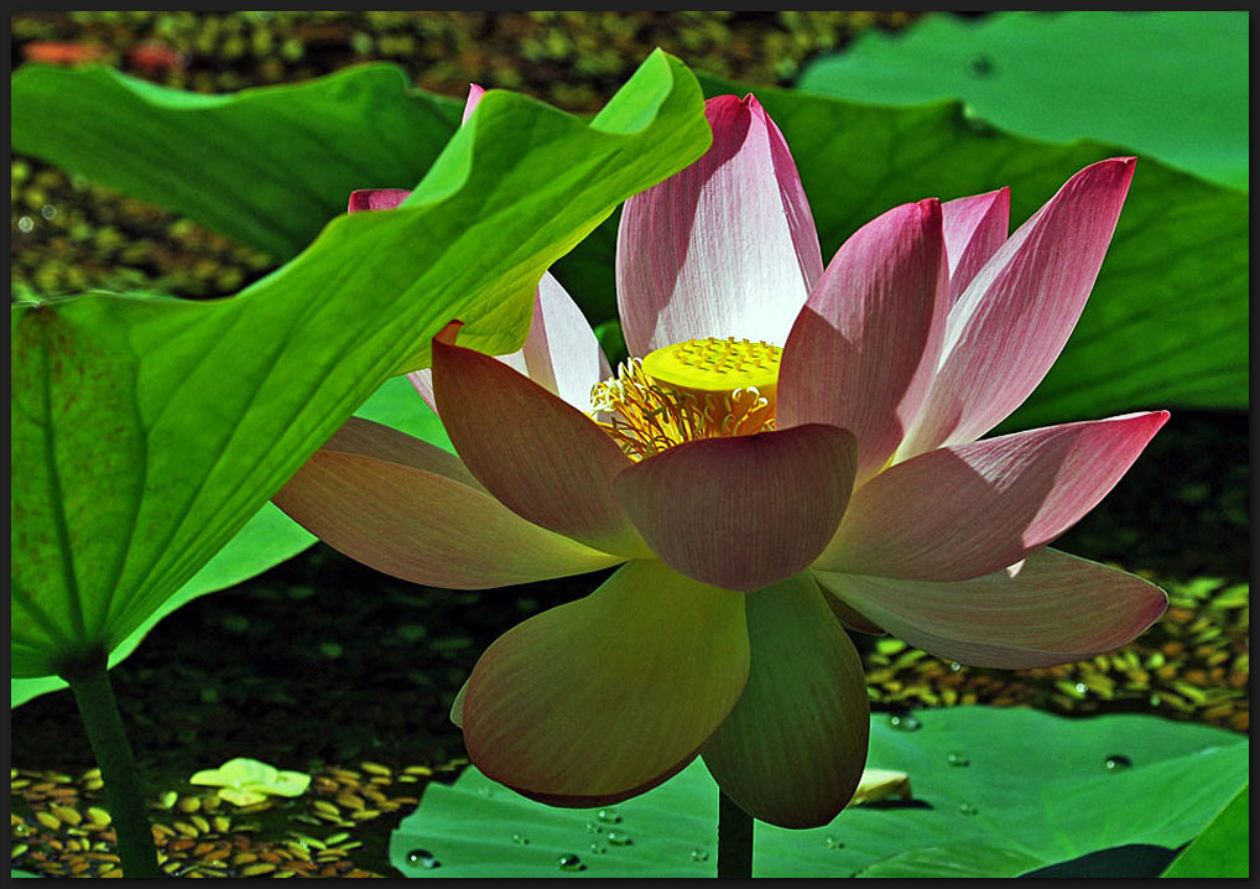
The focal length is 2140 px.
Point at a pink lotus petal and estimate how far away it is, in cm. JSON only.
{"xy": [1011, 612], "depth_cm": 47.5}
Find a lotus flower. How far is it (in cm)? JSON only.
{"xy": [755, 481], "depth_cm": 43.2}
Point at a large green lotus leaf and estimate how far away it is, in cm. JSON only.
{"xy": [931, 832], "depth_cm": 57.8}
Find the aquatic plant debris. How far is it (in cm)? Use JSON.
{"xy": [253, 780], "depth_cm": 59.5}
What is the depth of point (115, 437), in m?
0.425
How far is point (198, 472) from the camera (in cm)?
43.3
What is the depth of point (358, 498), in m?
0.473
